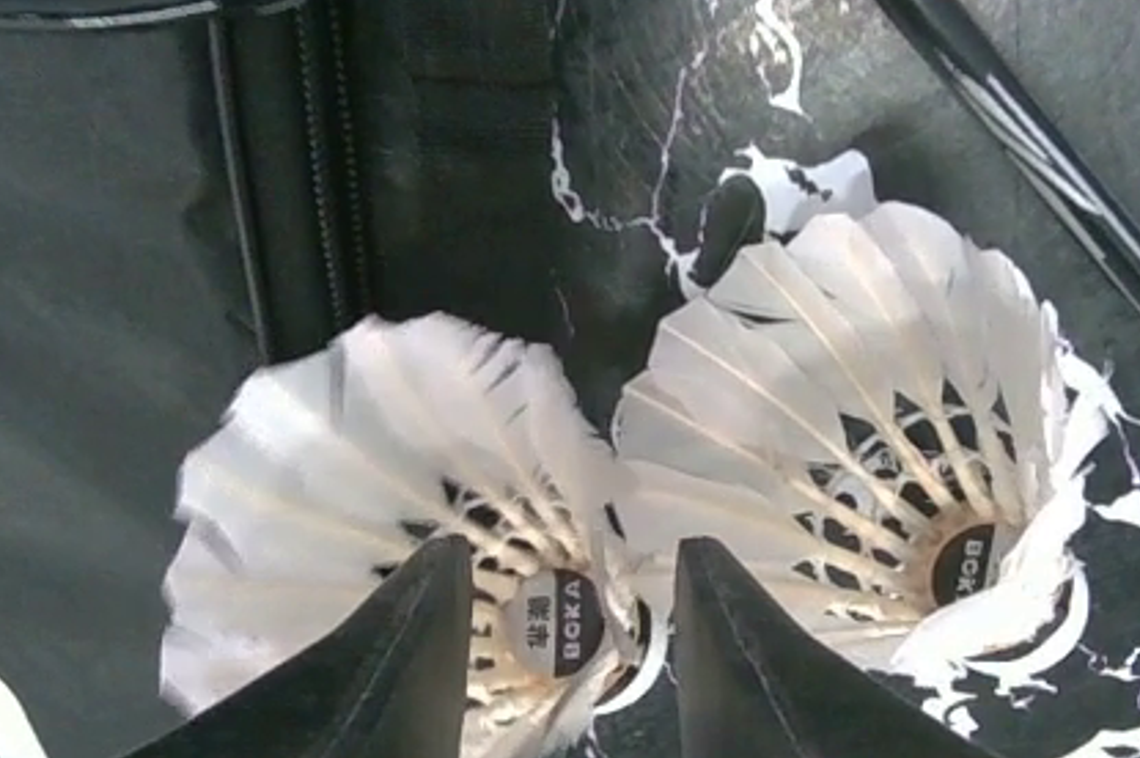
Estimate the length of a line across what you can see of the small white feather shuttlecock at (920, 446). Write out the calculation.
Real size ≈ 6.1 cm
Opposite edges: (649, 362), (1082, 497)
Size in the image = sqrt((1082 - 649)^2 + (497 - 362)^2) = 454 px
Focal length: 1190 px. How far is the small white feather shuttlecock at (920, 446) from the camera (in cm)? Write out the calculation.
Distance = focal length * real size / size in the image = 1190 * 6.1 / 454 = 16.0 cm
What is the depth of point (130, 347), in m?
0.175
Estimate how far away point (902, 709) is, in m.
0.092
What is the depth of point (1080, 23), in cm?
15.6
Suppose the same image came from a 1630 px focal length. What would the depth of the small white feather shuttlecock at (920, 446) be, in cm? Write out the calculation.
Distance = focal length * real size / size in the image = 1630 * 6.1 / 454 = 21.9 cm
